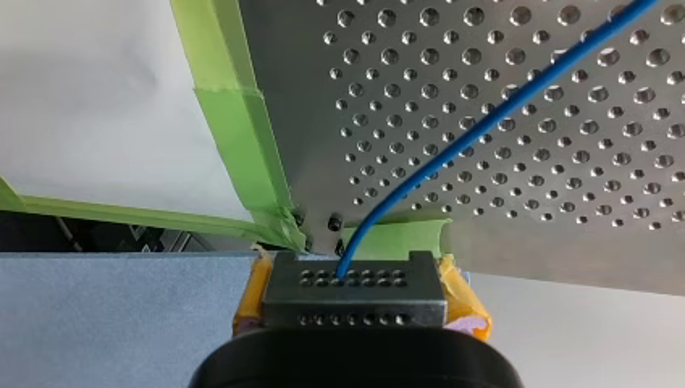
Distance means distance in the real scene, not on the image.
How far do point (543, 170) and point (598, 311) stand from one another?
0.20 meters

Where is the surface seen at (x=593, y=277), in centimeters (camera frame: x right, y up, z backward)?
(17.3, -4.8, -34.0)

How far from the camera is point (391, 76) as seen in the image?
258 mm

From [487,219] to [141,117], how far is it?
242mm

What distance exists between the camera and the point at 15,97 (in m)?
0.35

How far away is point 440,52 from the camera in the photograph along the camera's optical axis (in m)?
0.24

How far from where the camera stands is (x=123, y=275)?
428mm

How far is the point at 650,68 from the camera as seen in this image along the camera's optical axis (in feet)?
0.73

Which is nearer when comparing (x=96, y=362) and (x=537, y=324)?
(x=537, y=324)

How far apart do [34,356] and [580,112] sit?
0.55 m

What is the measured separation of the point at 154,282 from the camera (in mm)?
429

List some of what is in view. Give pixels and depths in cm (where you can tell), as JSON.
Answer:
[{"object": "blue cable", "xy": [487, 128]}, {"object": "table", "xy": [567, 122], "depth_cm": 25.4}]

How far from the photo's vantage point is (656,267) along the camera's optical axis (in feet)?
1.04

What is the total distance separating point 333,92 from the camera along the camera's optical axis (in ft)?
0.90

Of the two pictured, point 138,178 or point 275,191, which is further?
point 138,178

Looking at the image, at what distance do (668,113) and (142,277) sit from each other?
398 millimetres

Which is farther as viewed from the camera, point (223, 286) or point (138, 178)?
point (223, 286)

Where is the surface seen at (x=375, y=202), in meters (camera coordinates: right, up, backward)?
(0.021, 0.003, -0.335)
